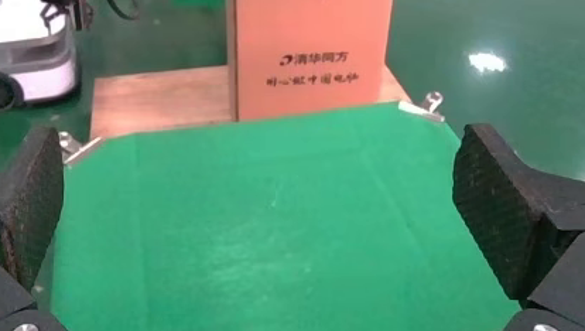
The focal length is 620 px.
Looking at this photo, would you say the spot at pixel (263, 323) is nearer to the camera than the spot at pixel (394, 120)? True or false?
true
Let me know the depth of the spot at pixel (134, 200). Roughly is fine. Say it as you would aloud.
eight hundred five millimetres
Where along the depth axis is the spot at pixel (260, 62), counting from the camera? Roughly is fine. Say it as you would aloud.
one thousand five hundred fourteen millimetres
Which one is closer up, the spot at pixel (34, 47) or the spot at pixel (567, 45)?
the spot at pixel (34, 47)
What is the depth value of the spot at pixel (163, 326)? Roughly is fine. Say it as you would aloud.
six hundred sixty-two millimetres
